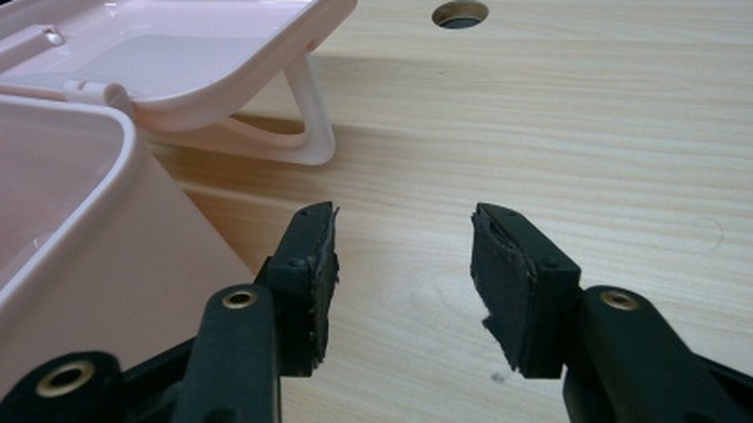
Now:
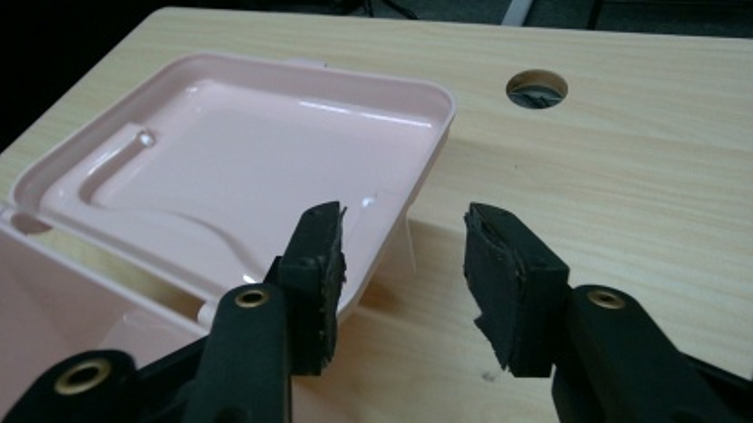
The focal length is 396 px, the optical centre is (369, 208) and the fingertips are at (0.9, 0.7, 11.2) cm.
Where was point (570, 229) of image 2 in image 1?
[492, 115]
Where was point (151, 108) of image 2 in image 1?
[62, 14]
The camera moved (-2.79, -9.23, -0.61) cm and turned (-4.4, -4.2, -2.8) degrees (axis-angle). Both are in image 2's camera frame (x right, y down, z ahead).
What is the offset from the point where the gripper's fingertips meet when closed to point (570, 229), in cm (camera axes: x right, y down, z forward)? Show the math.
Match in image 1: (492, 115)
Lens distortion: small
Corrected for the turn = (492, 115) rotated by (4.4, 4.2, 2.8) degrees = (533, 86)
Shift in y = 86 - 229 = -143 px
Pixels from centre = 86 - 208 = -122 px
Depth = (focal length × move down - pixels from centre × move ahead) / shift = (396 × (-9.23) - (-122) × (-0.61)) / (-143) = (-3655.08 - 74.42) / (-143) = -3729.5 / (-143) = 26.1 cm
Right of the camera ≈ 13.4 cm
Down from the camera ≈ 1.4 cm
Offset = (right, down, depth) - fingertips = (13.4, 1.4, 26.1) - (0.9, 0.7, 11.2) = (12.5, 0.7, 14.9) cm
Would closing now pinch that exact spot? no
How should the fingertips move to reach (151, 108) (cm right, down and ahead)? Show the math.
Match in image 1: (62, 14)
Lens distortion: small
Corrected for the turn = (62, 14) rotated by (4.4, 4.2, 2.8) degrees = (105, -28)
Shift in y = -28 - 108 = -136 px
Pixels from centre = -28 - 208 = -236 px
Depth = (focal length × move down - pixels from centre × move ahead) / shift = (396 × (-9.23) - (-236) × (-0.61)) / (-136) = (-3655.08 - 143.96) / (-136) = -3799.04 / (-136) = 27.9 cm
Right of the camera ≈ -15.5 cm
Down from the camera ≈ -7.1 cm
Offset = (right, down, depth) - fingertips = (-15.5, -7.1, 27.9) - (0.9, 0.7, 11.2) = (-16.4, -7.8, 16.7) cm
Would closing now pinch that exact spot? no
